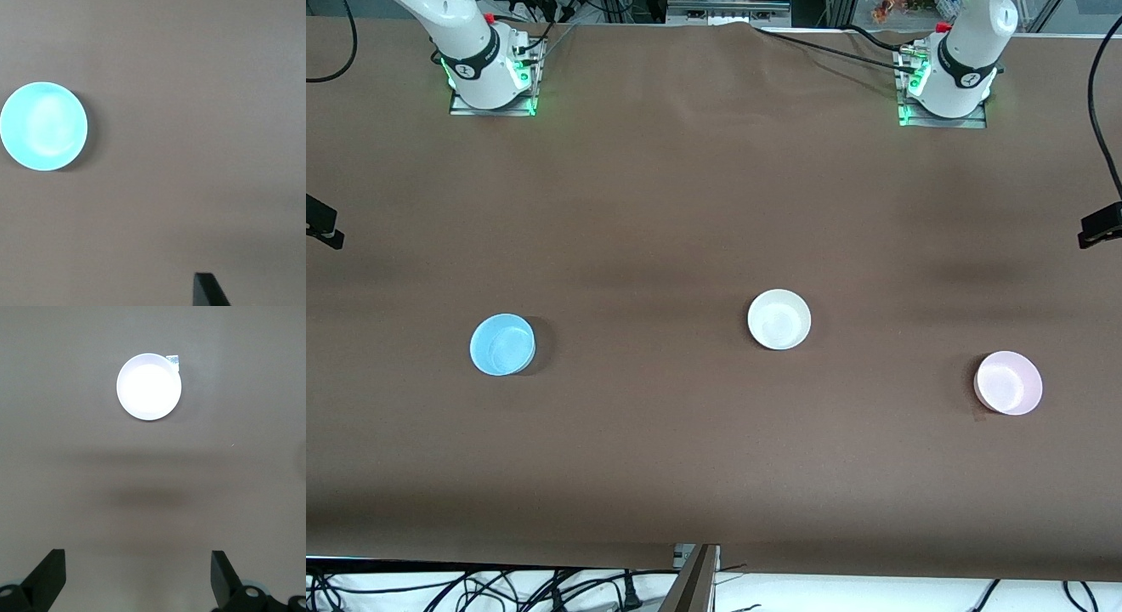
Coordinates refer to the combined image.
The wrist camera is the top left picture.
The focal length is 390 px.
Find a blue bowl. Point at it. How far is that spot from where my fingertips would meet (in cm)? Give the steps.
Where the fingertips would meet: at (83, 281), depth ≈ 16.4 cm
Blue bowl: at (43, 126), depth ≈ 56.2 cm
Forward = object depth − fingertip depth = 56.2 − 16.4 = 39.8 cm
Right of the fingertips ≈ -8.3 cm
Down from the fingertips ≈ -7.9 cm
Straight-line distance = √(forward² + right² + down²) = √(39.8² + (-8.3)² + (-7.9)²) = 41.4 cm
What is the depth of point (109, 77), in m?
0.55
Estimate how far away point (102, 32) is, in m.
0.55
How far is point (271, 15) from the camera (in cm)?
53.0
